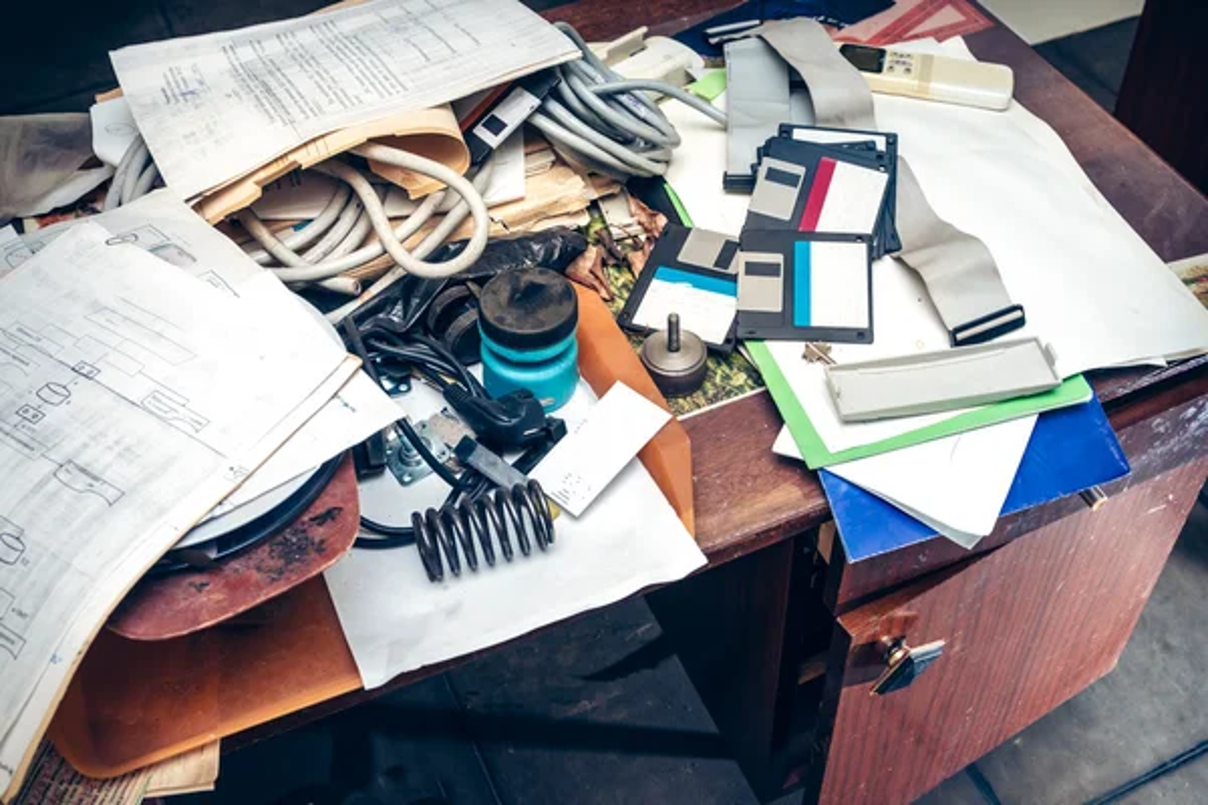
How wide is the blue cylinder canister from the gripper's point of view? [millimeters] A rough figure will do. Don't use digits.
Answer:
Fifty-eight millimetres.
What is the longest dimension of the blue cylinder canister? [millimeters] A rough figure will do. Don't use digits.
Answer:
Eighty-nine millimetres.
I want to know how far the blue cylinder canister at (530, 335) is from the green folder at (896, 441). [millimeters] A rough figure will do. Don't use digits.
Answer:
Two hundred thirty-nine millimetres.
